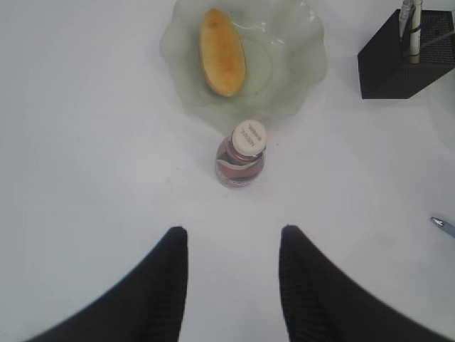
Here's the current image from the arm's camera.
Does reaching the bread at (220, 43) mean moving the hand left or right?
left
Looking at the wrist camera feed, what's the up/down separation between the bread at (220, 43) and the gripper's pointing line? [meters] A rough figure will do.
up 0.05
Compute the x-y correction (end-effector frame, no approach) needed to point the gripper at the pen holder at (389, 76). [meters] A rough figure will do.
right 0.20 and up 0.01
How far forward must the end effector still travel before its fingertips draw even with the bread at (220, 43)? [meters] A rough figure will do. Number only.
0.37
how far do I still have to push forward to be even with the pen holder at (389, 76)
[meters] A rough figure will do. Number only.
0.35
